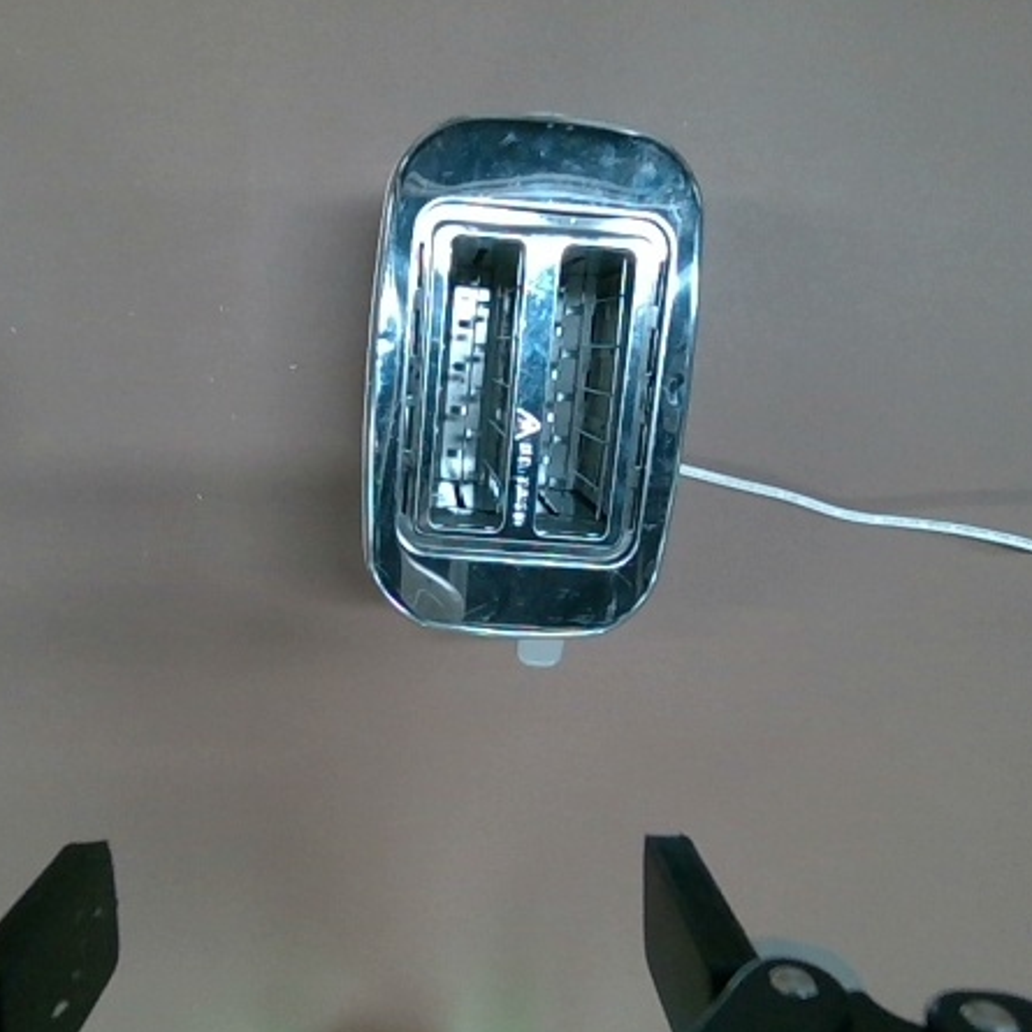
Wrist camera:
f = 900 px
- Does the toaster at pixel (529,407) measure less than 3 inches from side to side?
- No.
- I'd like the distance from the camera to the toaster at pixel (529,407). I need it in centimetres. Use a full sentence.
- Measured from the camera, the toaster at pixel (529,407) is 43.2 centimetres away.
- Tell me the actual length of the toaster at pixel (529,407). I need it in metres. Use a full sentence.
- Measured along its longest side, the toaster at pixel (529,407) is about 0.246 metres.
